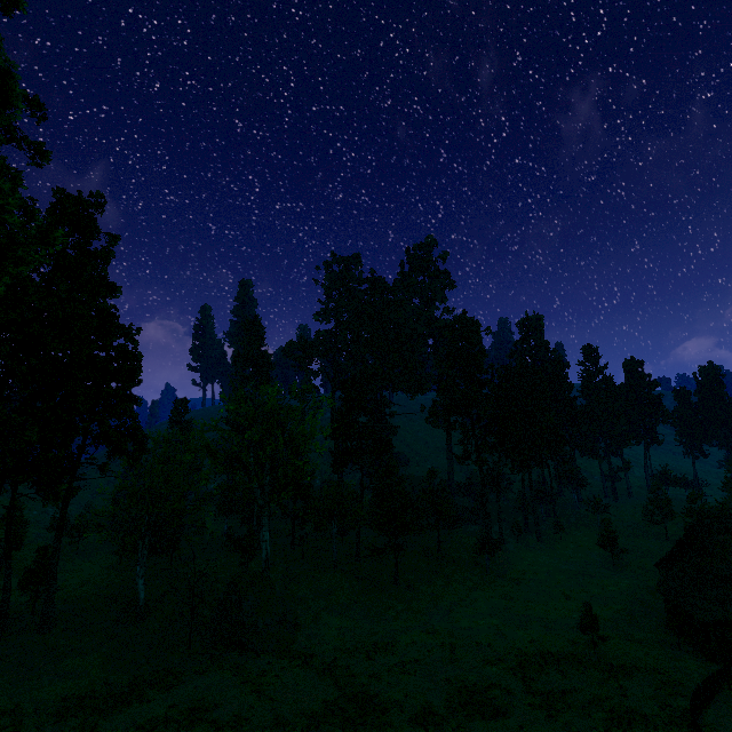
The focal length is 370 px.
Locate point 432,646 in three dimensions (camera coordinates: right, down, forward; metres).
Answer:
(5.68, 23.82, 31.05)

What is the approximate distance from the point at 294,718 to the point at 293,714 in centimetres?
45

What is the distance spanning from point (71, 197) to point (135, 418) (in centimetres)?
2423

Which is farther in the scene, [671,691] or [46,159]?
[671,691]

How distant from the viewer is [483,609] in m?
38.0

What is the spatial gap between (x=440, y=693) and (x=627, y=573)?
35.1 metres

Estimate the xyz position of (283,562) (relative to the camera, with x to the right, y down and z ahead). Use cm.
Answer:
(-1061, 2509, 4681)

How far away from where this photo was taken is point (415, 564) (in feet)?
158

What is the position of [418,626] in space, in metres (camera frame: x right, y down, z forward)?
(4.95, 24.75, 34.81)

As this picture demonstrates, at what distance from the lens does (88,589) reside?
41.9m

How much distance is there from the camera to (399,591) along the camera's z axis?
41281mm

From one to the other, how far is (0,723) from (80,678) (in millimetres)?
5311

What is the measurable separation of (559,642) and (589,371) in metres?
61.1

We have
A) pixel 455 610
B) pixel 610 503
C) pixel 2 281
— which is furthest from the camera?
pixel 610 503

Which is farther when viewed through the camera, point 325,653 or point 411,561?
point 411,561

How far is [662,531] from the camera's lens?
206ft

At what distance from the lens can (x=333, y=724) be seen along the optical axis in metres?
21.6

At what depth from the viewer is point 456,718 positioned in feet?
74.3

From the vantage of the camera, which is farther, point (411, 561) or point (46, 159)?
point (411, 561)

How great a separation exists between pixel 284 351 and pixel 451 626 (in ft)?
162

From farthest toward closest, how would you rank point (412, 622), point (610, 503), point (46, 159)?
point (610, 503) > point (412, 622) > point (46, 159)

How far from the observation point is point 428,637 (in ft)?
107

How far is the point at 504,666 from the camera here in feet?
91.4
